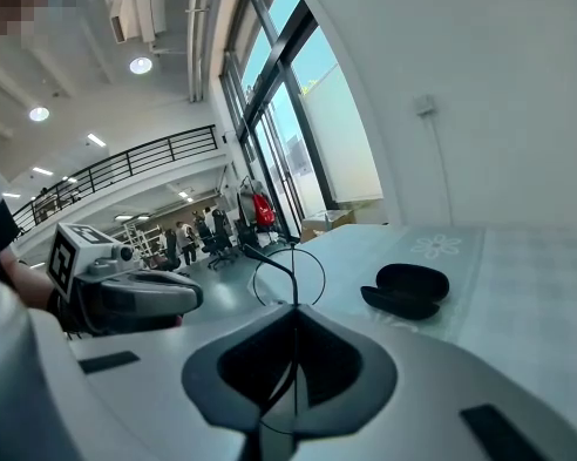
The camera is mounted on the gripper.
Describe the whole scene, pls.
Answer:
An open black clamshell case sits on a table with a pale, flower-patterned cover, next to a white wall. Gripper parts fill the foreground, and another device with a black and white marker is on the left. Behind is a big bright room with tall windows, an upper level with a black railing, office chairs and a few people.
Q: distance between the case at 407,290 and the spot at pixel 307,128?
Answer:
1.93 m.
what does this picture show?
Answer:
A wrist or gripper camera view of a table with an open black case on it, in a large room with tall windows.
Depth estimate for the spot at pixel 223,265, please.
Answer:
3.68 m.
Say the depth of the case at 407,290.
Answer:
0.33 m.
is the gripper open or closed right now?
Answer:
Can't tell for sure from this view
